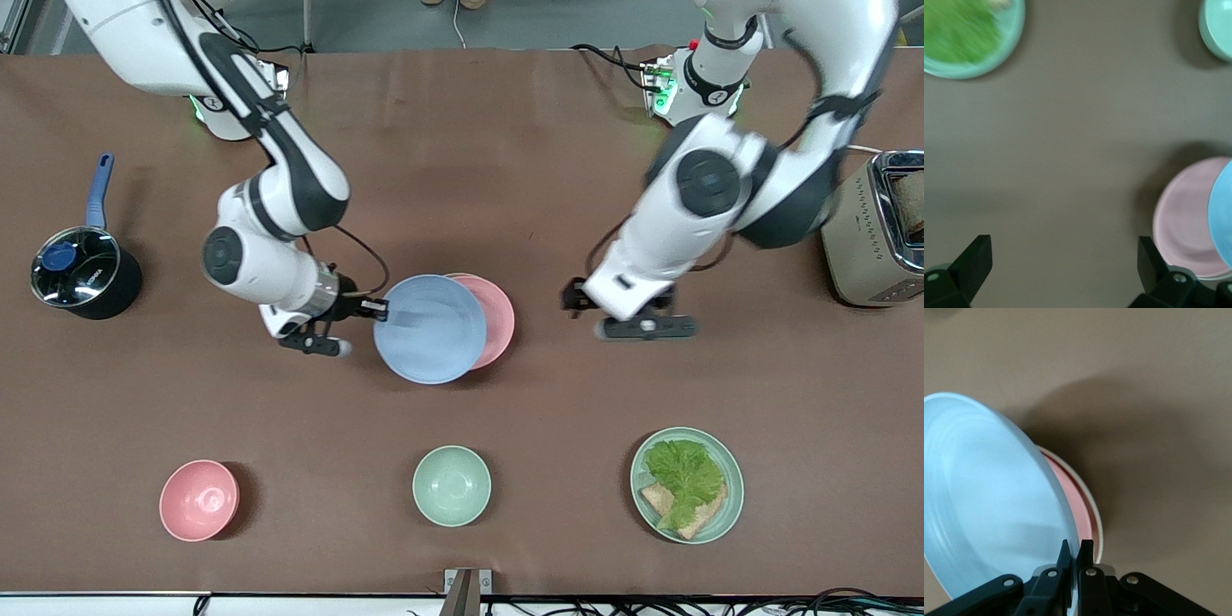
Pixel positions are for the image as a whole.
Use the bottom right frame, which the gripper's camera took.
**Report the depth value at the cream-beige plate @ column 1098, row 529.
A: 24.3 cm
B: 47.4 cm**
A

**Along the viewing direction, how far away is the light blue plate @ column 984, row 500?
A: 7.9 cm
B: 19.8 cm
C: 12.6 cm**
B

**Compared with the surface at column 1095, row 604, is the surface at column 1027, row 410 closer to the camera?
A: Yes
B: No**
B

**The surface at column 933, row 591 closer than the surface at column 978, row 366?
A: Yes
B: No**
B

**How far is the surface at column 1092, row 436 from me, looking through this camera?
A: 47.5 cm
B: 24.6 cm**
B

